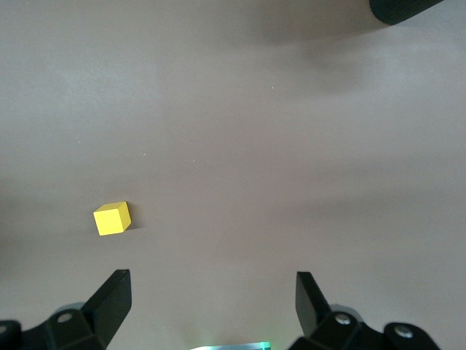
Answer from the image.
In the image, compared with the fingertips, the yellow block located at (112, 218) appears higher.
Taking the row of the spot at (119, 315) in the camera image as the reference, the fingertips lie above it.
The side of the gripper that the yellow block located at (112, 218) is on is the left.
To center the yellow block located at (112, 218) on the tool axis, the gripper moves 22.0 cm left and 6.4 cm down.
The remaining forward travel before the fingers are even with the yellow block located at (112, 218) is 37.2 cm.
